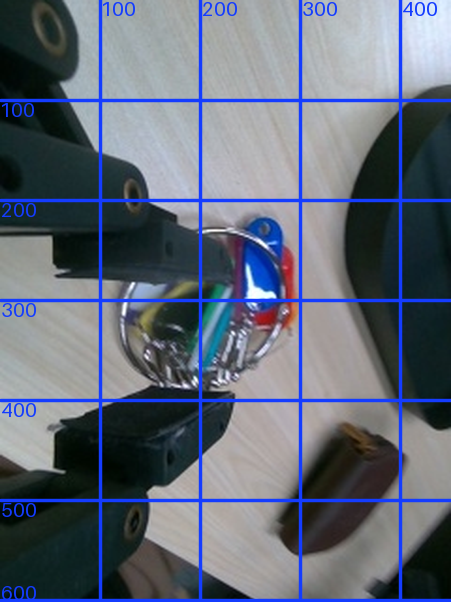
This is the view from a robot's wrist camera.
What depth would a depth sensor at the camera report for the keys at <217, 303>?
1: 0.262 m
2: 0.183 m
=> 2
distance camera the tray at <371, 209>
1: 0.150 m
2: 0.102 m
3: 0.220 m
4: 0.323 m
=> 3
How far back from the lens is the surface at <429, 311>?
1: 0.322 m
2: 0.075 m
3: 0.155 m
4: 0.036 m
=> 1
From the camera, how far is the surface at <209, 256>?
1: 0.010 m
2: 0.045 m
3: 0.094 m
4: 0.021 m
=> 3
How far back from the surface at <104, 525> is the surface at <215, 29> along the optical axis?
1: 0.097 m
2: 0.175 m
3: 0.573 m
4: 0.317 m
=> 1
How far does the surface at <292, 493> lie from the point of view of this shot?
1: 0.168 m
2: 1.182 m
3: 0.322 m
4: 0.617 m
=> 3
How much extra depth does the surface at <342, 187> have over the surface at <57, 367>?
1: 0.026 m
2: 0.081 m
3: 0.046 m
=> 3
